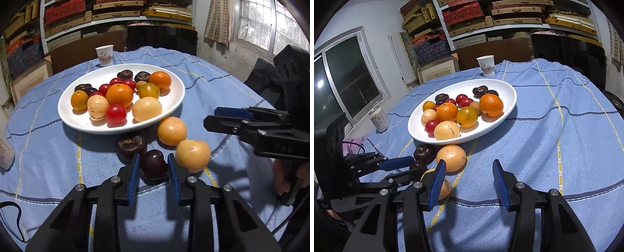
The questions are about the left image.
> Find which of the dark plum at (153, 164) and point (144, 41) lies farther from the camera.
Point (144, 41) is more distant.
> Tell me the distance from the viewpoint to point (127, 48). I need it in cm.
The depth is 107.7 cm.
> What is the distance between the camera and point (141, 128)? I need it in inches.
Estimated at 6.0 in.
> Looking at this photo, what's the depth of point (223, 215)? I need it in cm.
Roughly 4.9 cm from the viewpoint.
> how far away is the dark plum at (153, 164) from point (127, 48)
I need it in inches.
Best guess: 53.2 in.
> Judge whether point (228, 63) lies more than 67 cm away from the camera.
Yes.
